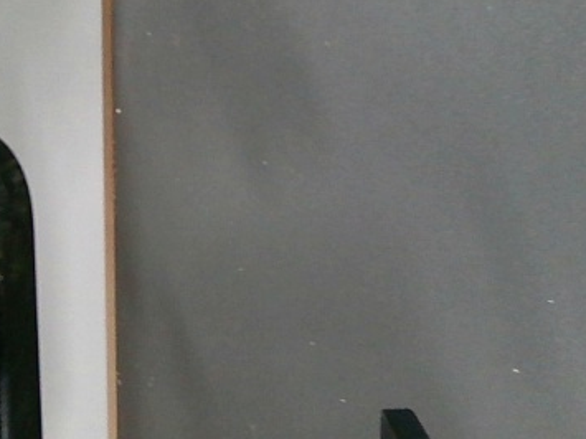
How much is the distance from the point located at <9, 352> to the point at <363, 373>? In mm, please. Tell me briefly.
~190 mm

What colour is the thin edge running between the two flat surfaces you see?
It is an orange-brown colour.

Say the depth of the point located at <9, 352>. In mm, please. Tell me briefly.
I'd estimate 119 mm.

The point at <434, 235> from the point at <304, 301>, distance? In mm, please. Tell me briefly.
I get 62 mm.

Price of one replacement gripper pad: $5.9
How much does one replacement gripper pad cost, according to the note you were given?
$5.9

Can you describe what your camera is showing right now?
Most of the view is a plain grey surface dotted with small pale specks. Along the left side there is a white strip with a thin brown edge, and a dark rounded shape sits at the far left. A small black piece pokes in at the bottom.

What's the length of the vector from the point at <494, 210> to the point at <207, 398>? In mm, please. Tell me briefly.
roughly 153 mm

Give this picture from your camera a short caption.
Speckled flat surface beside a pale strip

